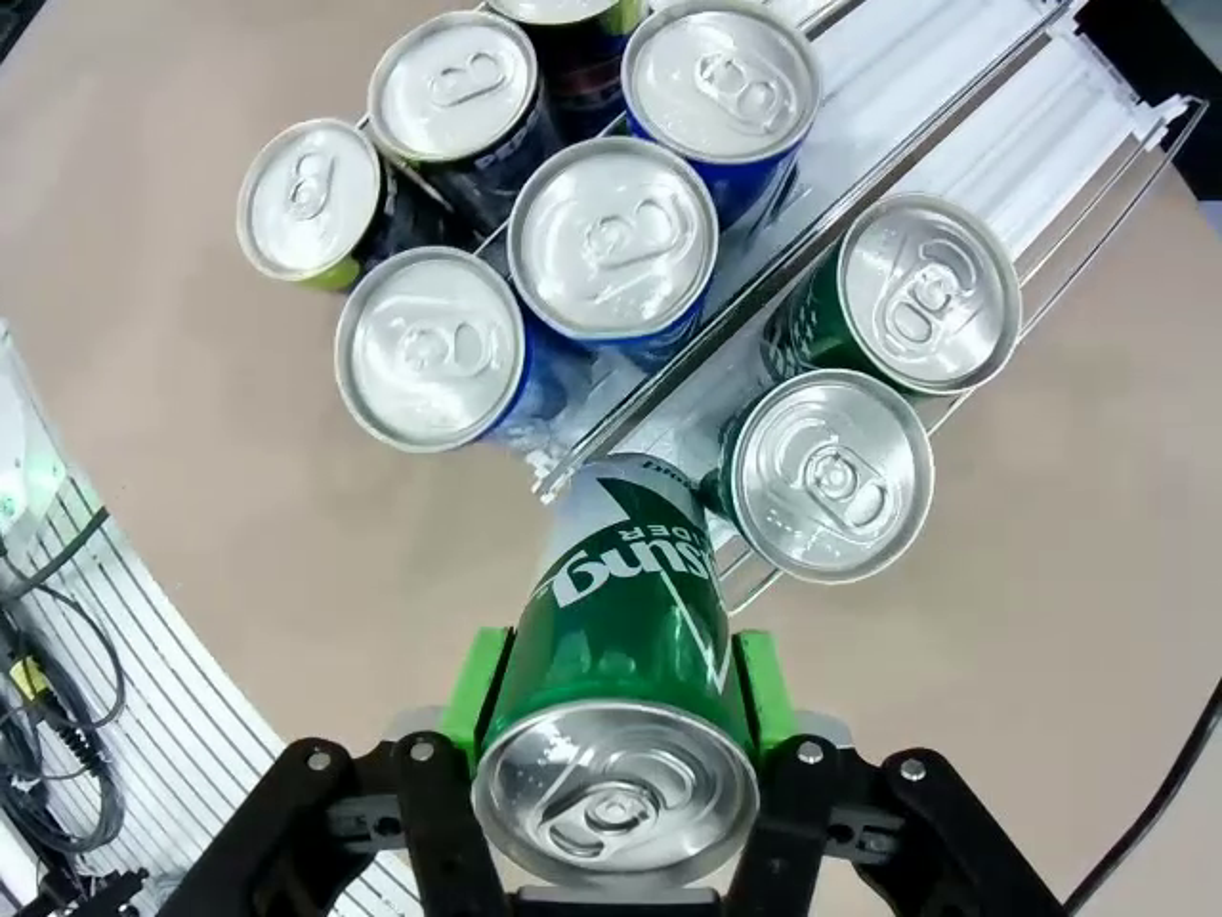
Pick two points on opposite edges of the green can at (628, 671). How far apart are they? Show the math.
Real size ≈ 4.0 cm
Edges: (506, 671), (736, 671)
Size in the image = 736 - 506 = 230 px
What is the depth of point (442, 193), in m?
0.215
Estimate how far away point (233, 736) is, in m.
0.500
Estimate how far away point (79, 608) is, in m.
0.493
